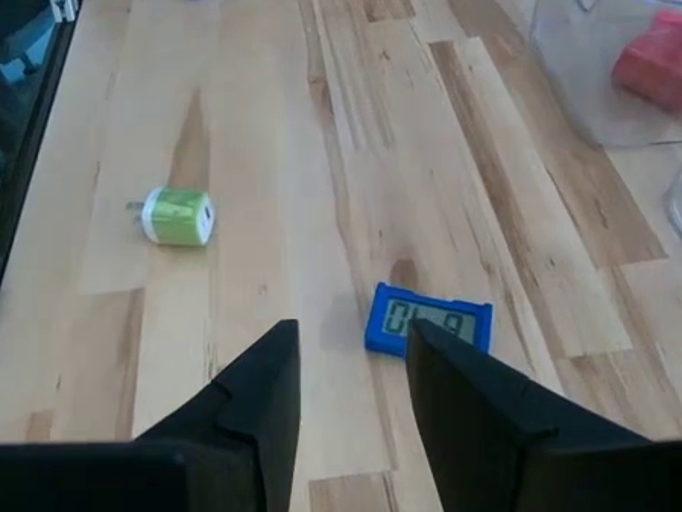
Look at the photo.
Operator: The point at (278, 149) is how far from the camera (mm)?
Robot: About 352 mm.
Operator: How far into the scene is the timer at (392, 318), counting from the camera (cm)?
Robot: I'd estimate 26.4 cm.
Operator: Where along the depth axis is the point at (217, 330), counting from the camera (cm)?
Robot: Close to 27.7 cm.
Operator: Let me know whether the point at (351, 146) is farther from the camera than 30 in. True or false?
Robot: false
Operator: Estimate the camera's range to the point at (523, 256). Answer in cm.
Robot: Roughly 29.7 cm from the viewpoint.
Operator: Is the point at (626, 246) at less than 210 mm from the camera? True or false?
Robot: false
